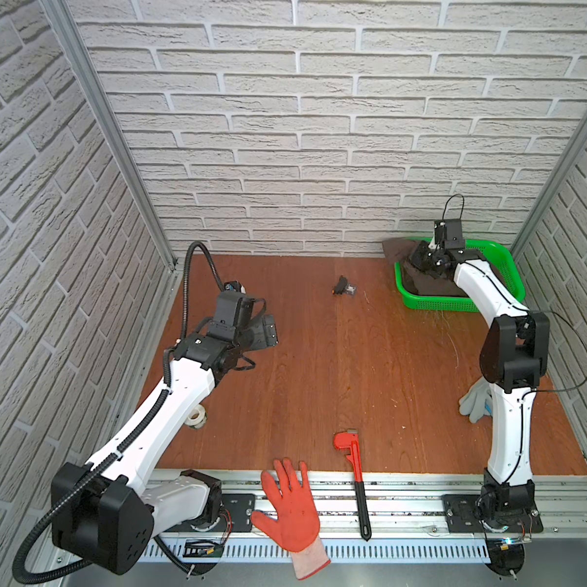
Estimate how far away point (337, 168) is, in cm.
102.1
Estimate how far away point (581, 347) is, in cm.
93.2
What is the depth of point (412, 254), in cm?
94.4
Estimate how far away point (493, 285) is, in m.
0.682
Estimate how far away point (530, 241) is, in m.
1.183
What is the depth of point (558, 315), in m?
0.596
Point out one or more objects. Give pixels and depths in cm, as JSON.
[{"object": "small black metal object", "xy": [342, 287], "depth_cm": 114.7}]
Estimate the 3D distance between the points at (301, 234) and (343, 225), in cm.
14.7
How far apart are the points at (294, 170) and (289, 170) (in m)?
0.014
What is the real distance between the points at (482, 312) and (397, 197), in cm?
53.0
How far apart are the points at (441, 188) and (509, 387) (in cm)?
66.9
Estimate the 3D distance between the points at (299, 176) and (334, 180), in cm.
10.4
